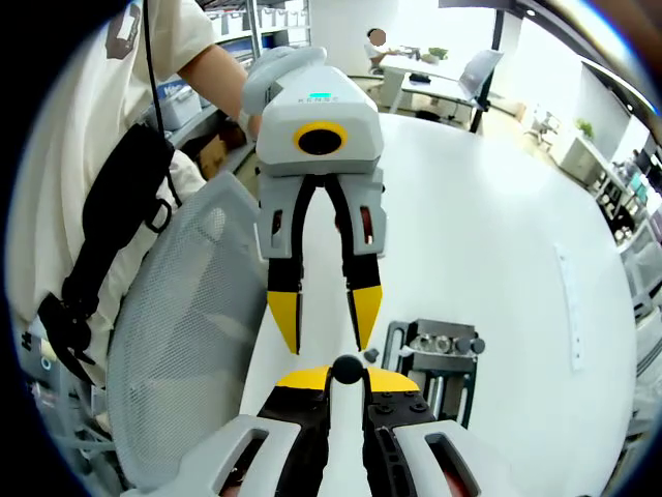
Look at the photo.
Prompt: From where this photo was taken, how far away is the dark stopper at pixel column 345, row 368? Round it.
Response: 12 centimetres

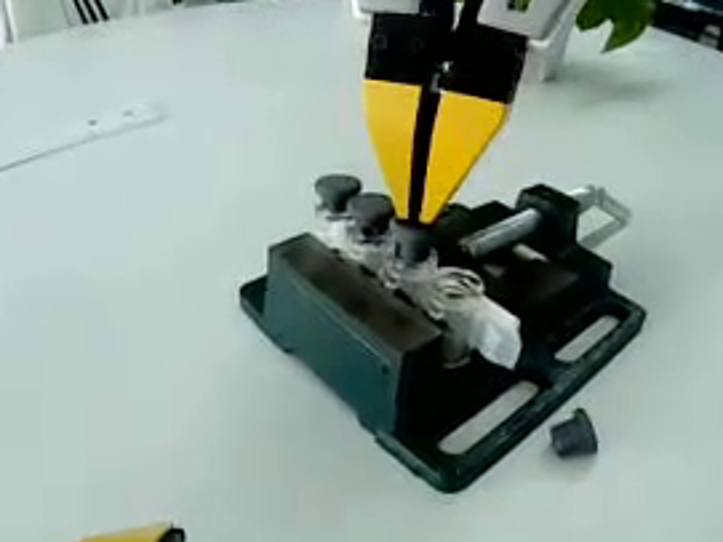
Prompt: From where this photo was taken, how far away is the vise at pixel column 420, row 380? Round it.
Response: 19 centimetres

